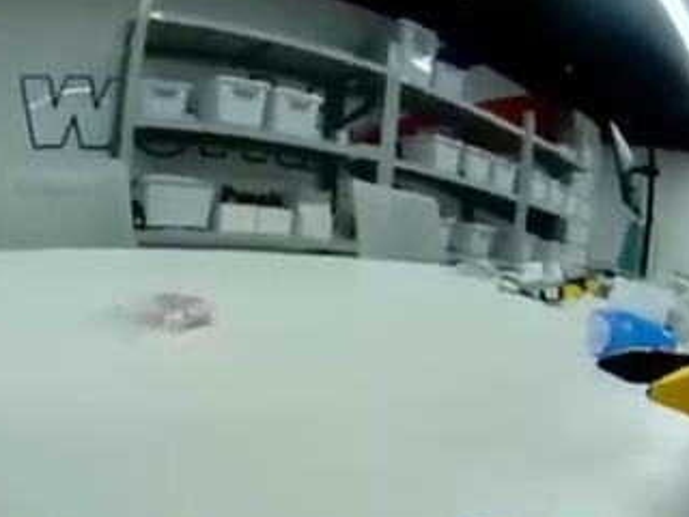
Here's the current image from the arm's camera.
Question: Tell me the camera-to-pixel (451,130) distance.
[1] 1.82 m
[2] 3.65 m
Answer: [2] 3.65 m

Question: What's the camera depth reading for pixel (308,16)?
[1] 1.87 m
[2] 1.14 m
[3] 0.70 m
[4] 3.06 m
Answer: [4] 3.06 m

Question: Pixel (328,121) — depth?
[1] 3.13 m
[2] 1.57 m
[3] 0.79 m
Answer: [1] 3.13 m

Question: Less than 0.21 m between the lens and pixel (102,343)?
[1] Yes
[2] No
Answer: [2] No

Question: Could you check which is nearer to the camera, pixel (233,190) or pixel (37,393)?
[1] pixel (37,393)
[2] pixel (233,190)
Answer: [1] pixel (37,393)

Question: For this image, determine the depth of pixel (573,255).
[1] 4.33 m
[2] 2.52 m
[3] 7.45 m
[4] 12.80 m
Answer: [1] 4.33 m

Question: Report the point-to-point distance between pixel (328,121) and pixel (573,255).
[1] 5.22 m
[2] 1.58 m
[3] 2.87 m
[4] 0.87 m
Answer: [3] 2.87 m

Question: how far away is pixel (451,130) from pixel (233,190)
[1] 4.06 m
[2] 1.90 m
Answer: [2] 1.90 m

